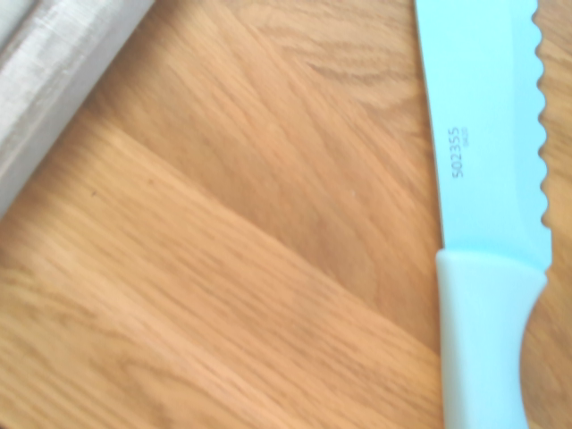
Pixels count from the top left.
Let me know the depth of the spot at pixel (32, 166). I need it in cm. 15.8 centimetres
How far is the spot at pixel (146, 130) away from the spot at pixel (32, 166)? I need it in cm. 3.4 centimetres
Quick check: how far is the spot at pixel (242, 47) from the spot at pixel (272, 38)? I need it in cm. 0.9 centimetres
